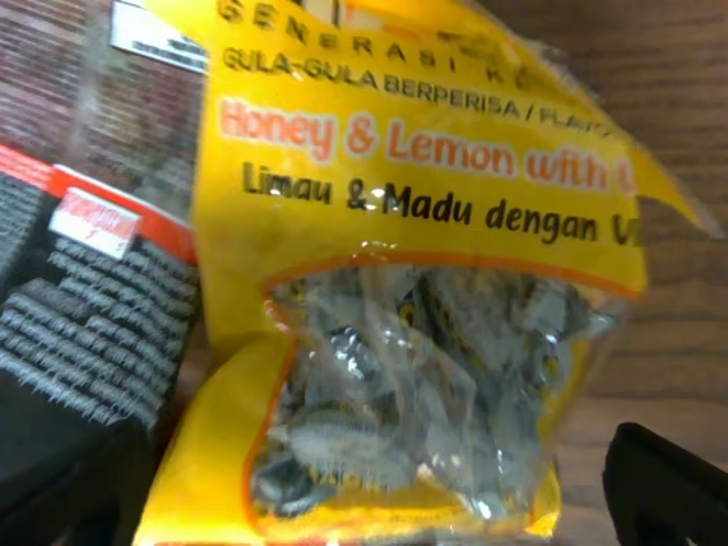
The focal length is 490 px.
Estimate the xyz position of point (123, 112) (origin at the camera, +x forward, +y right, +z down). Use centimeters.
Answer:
(11.9, -5.8, -3.8)

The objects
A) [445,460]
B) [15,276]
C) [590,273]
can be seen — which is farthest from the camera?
[15,276]

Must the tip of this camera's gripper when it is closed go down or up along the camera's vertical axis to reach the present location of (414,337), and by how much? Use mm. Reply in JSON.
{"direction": "up", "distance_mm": 23}

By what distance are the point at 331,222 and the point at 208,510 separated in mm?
66

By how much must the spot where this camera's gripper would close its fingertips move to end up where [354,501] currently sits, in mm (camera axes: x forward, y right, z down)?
(8, -3, 14)

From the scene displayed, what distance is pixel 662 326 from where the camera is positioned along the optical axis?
5.35 inches

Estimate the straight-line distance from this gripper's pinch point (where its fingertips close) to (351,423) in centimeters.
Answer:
0.6

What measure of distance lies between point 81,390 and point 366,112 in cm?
9.4

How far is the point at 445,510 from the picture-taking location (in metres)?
0.11

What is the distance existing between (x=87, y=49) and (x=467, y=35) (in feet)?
0.31

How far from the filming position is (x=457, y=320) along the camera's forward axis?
8.3cm

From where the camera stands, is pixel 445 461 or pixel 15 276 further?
pixel 15 276

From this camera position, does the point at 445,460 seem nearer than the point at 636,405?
Yes

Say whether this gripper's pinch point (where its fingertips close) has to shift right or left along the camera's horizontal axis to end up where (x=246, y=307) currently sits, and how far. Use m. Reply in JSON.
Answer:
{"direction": "left", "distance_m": 0.022}

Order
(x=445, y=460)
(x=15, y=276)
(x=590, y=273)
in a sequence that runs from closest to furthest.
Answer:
(x=590, y=273) < (x=445, y=460) < (x=15, y=276)

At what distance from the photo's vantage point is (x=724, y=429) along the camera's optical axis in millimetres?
135

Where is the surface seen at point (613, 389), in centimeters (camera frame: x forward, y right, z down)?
(13.8, 7.1, 3.3)

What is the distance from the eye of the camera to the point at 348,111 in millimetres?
74

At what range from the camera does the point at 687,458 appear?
2.95 inches

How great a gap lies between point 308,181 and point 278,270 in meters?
0.02

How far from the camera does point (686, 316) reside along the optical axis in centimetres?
13.5

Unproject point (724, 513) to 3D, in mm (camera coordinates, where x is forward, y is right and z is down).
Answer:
(63, 47, 31)

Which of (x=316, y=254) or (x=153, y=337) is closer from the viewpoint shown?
(x=316, y=254)

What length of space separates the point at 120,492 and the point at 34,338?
0.05 metres

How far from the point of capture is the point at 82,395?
11.5 cm

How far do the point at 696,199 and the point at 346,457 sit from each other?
11.7 cm

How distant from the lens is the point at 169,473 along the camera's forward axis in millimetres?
101
